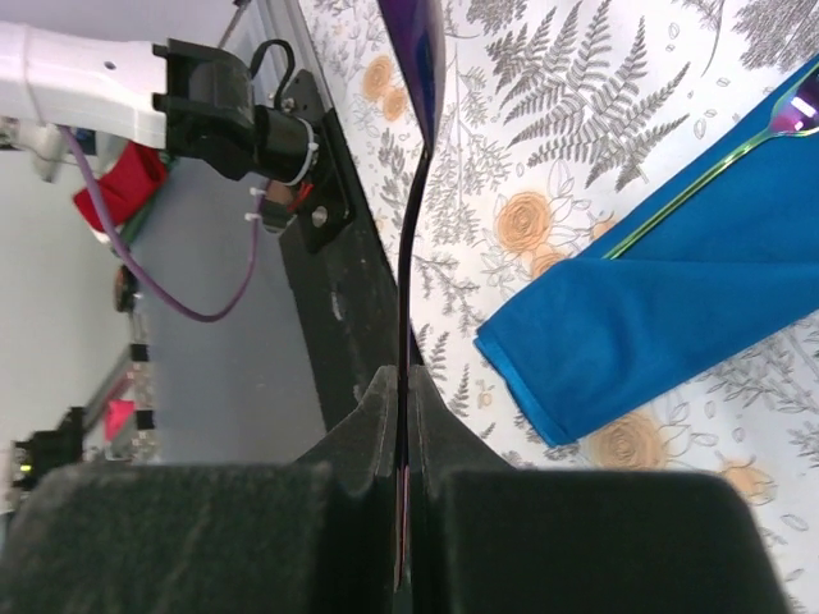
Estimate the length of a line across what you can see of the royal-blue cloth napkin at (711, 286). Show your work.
Physical size ≈ 8.5 cm
Edge pixels: (644, 202), (755, 342)
Size in the image = √((755 − 644)² + (342 − 202)²) = 179 px
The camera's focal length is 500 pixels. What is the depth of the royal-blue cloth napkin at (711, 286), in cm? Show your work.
Depth = focal length × physical size / size in the image = 500 × 8.5 / 179 = 23.7 cm
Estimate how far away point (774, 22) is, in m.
0.24
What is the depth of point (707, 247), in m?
0.23
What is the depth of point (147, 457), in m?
0.72
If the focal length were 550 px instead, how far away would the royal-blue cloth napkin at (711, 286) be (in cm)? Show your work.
Depth = focal length × physical size / size in the image = 550 × 8.5 / 179 = 26.1 cm
